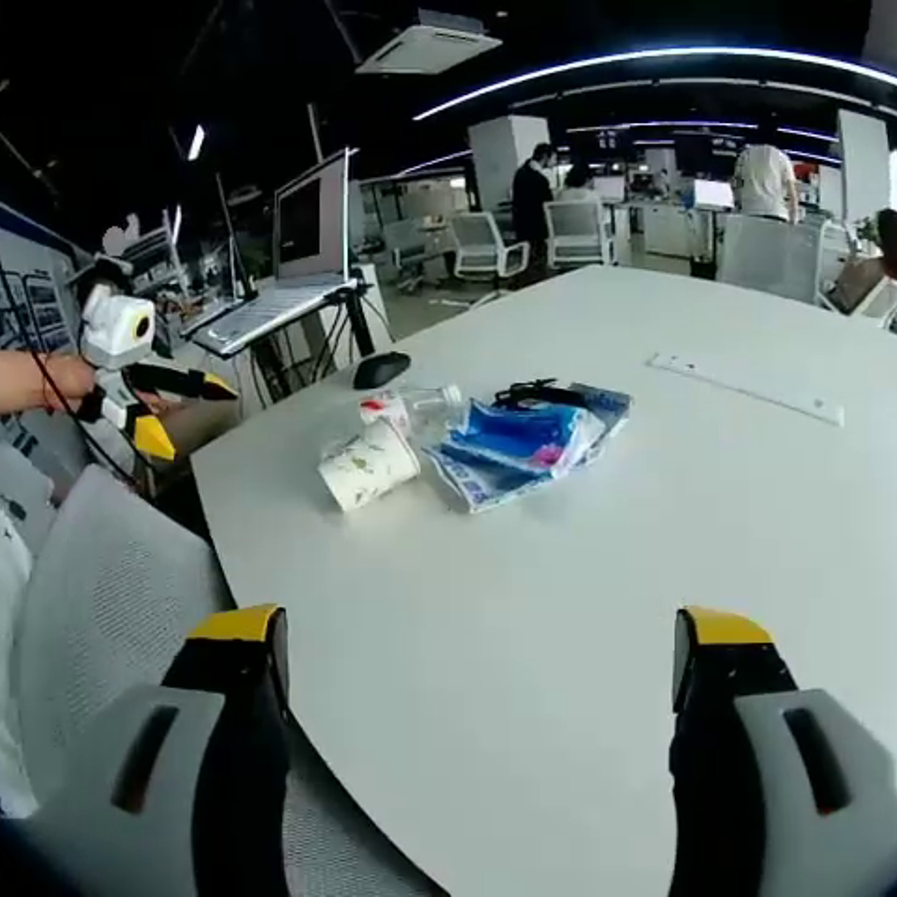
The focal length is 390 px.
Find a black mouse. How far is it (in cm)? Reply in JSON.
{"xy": [382, 369], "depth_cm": 58.7}
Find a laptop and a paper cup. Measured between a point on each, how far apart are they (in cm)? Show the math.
Laptop: pixel (311, 260), depth ≈ 65.9 cm
Paper cup: pixel (369, 466), depth ≈ 34.4 cm
Offset across the image ≈ 42.2 cm
Depth offset = 65.9 − 34.4 = 31.5 cm
Total distance = √(offset across the image² + depth offset²) = √(42.2² + 31.5²) = 52.7 cm
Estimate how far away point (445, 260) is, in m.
4.511
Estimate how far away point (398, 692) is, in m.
0.210
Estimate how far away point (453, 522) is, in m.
0.332
